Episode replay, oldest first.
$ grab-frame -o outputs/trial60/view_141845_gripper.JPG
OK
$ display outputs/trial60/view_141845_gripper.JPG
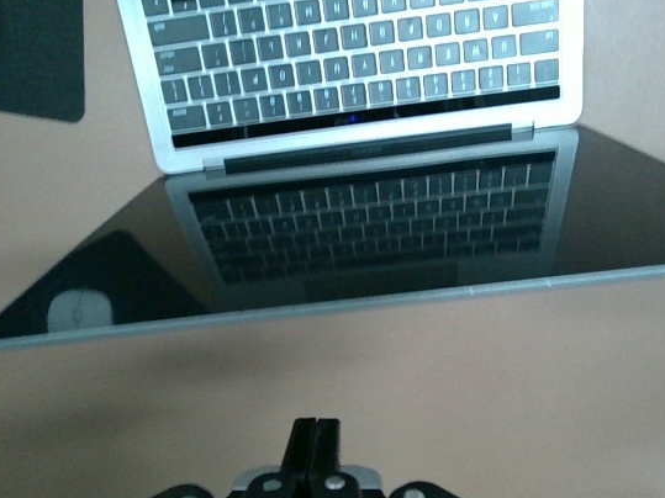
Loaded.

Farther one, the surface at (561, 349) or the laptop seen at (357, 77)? surface at (561, 349)
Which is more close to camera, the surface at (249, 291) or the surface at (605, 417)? surface at (249, 291)
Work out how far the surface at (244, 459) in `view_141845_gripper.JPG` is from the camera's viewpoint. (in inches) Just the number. 17
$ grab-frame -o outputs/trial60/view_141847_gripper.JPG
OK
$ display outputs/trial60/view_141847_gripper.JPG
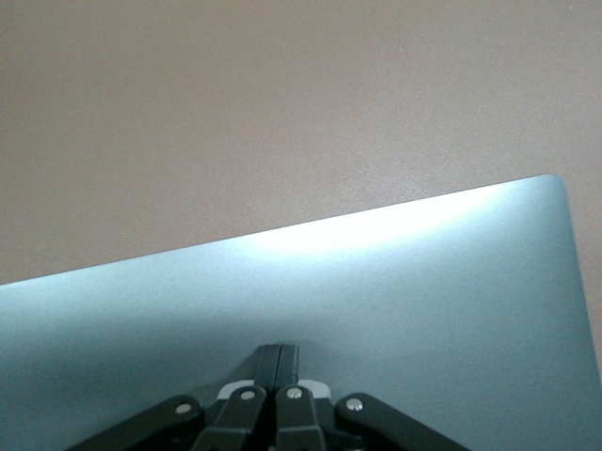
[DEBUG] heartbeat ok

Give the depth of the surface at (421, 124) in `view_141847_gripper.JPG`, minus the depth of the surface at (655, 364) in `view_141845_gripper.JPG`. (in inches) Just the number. -6
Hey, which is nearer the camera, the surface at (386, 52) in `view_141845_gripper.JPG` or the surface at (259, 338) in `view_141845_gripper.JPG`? surface at (386, 52) in `view_141845_gripper.JPG`
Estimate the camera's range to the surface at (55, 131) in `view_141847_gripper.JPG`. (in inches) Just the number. 8
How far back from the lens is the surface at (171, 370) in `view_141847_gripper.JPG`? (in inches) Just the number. 7
